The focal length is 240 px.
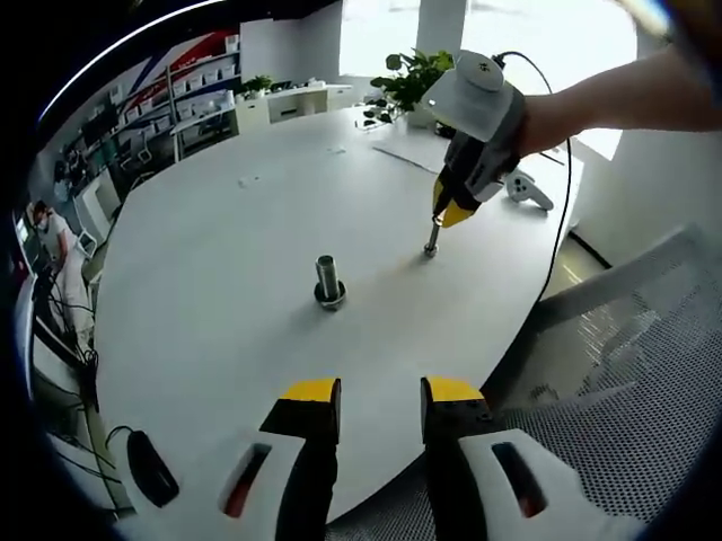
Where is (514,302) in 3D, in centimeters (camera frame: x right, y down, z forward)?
(19.2, 4.0, 29.2)

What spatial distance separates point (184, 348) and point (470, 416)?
31.7cm

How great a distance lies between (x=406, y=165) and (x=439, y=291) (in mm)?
388

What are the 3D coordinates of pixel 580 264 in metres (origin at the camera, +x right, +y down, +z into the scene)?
(1.876, -0.091, 1.615)

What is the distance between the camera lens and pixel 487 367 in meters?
0.231

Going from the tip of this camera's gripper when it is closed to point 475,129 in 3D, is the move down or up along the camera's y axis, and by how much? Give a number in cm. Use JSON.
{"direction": "up", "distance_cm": 16.8}

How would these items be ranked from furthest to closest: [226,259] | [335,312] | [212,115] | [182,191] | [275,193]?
1. [212,115]
2. [182,191]
3. [275,193]
4. [226,259]
5. [335,312]

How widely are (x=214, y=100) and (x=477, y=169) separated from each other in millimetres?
3451

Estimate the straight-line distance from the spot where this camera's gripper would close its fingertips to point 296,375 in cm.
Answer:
13.5

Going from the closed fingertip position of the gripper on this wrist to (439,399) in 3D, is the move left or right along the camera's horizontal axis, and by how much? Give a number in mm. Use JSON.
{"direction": "right", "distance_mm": 28}

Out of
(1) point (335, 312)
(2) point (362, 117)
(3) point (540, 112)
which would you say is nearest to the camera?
(3) point (540, 112)

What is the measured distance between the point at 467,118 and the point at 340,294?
221 millimetres

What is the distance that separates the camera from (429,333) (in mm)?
260

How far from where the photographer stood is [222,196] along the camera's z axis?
1.450 feet

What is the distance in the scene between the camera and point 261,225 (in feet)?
1.216

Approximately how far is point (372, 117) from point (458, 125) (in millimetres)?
712

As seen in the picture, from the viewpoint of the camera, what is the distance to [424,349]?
0.808 feet

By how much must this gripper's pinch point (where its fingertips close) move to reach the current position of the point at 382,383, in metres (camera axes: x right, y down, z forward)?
(0.008, 0.059, 0.096)

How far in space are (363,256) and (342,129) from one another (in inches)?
26.82

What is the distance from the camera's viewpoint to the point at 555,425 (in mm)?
162

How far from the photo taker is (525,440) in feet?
0.168

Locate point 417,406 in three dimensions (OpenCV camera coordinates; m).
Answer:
(0.040, 0.129, 0.206)

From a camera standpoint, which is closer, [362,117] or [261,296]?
[261,296]

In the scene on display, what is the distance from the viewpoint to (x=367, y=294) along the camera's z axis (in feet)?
0.953

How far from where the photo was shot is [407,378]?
0.225 metres

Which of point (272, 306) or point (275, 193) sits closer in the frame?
point (272, 306)

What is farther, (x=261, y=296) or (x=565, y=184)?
(x=565, y=184)
